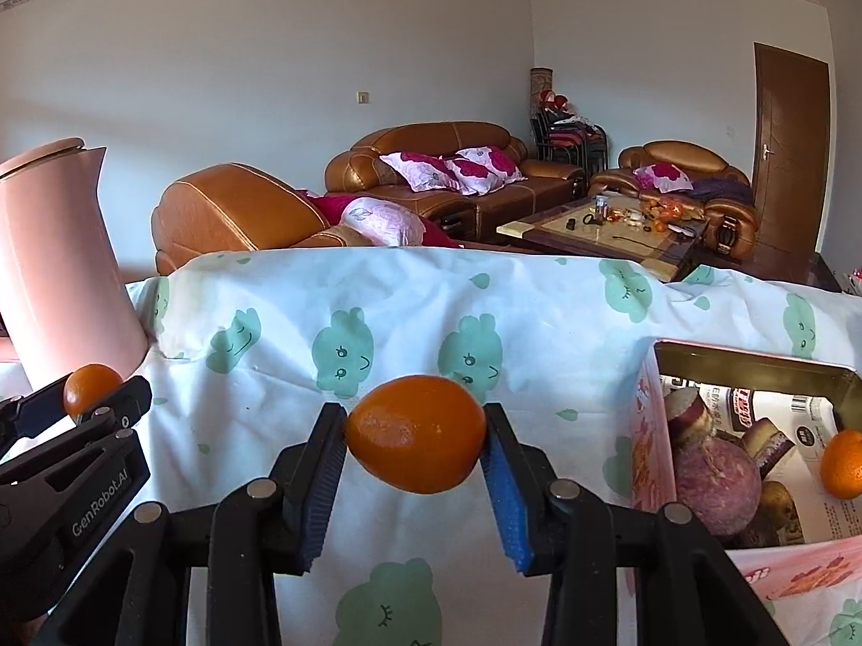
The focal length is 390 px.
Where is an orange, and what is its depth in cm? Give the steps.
Location: (416, 432)
Edges: (360, 402), (476, 460)
Size in the image = √((476 - 360)² + (460 - 402)²) = 130 px
Real size ≈ 3.6 cm
Depth = focal length × real size / size in the image = 390 × 3.6 / 130 = 10.8 cm
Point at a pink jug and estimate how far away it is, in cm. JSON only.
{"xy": [76, 271], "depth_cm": 23.1}
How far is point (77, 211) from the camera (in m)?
0.225
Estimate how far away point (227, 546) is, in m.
0.053
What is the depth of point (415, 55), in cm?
269.0
